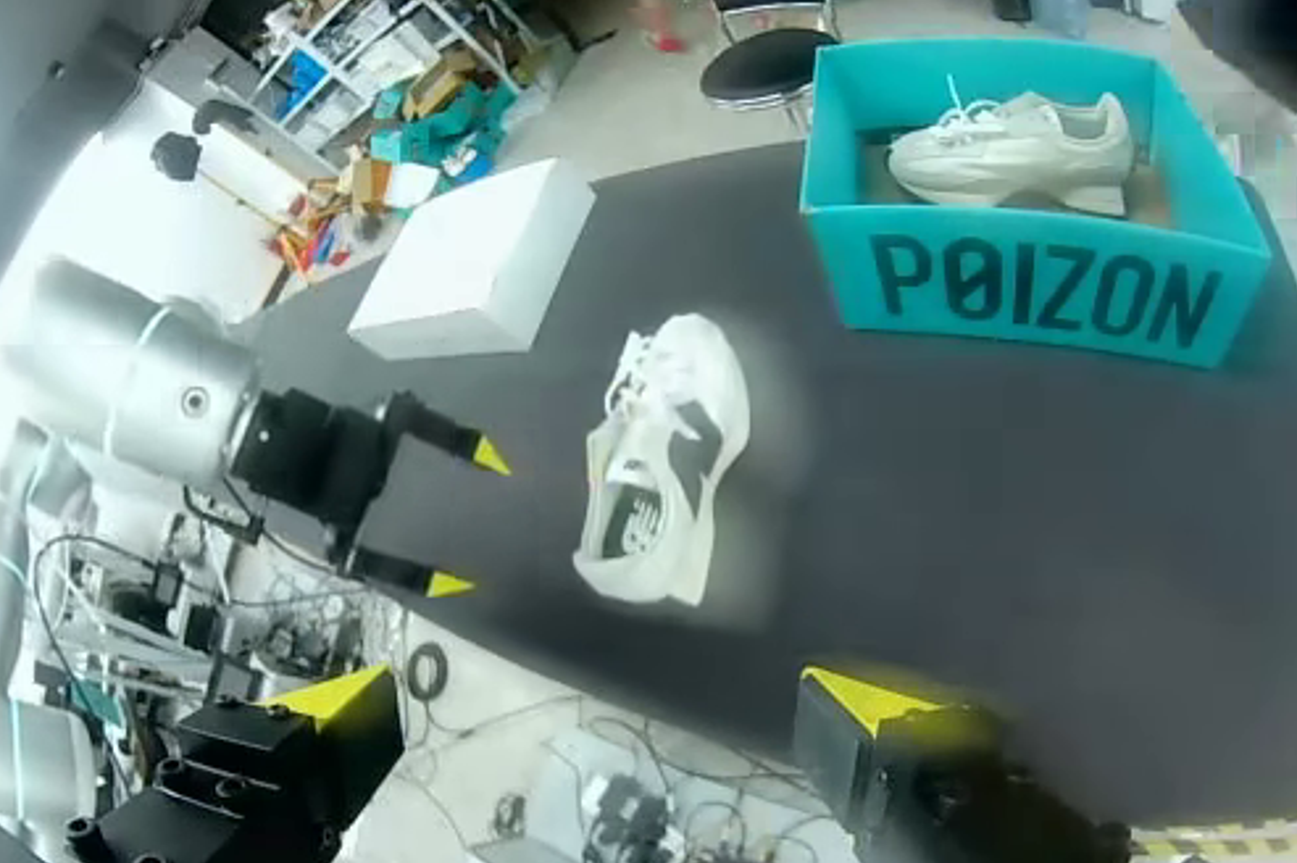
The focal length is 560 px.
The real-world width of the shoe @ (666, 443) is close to 12 cm.
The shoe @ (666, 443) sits 46 cm from the camera.
